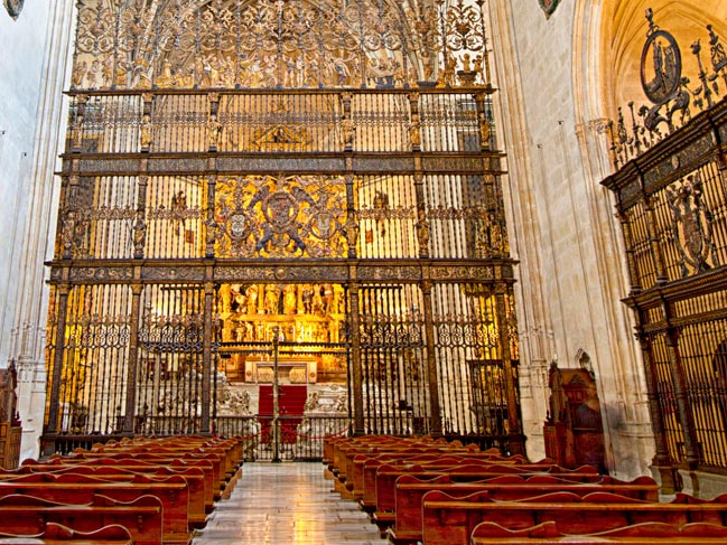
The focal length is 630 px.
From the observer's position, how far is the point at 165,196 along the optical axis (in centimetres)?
2017

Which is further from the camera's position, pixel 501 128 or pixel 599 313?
pixel 501 128

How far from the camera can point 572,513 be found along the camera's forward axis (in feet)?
12.1

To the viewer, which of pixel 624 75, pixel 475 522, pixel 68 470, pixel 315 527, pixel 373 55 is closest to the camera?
pixel 475 522

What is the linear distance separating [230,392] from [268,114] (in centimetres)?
711

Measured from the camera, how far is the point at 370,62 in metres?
15.2

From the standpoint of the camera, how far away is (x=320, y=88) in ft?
44.8

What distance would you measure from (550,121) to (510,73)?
6.71 ft

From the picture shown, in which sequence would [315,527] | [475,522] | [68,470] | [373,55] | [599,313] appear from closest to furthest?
1. [475,522]
2. [68,470]
3. [315,527]
4. [599,313]
5. [373,55]

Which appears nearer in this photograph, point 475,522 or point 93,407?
point 475,522

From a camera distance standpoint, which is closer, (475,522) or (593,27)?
(475,522)

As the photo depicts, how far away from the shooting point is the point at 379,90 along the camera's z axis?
1300 cm

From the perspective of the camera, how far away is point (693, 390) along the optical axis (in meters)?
8.99

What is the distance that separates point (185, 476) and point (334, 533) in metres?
1.73

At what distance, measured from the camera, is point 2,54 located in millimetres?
10803

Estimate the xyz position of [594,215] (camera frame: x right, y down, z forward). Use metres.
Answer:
(3.69, -0.94, 10.73)

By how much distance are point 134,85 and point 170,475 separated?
12148mm

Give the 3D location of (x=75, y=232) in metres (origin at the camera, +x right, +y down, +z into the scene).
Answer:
(-5.88, -0.82, 12.32)

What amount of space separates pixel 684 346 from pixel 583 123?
13.0 ft

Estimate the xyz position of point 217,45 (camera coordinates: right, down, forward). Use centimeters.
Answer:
(-335, -523, 1405)

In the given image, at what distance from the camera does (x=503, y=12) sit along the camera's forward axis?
14.0 meters

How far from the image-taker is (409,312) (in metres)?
12.7

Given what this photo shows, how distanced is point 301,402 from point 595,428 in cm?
725
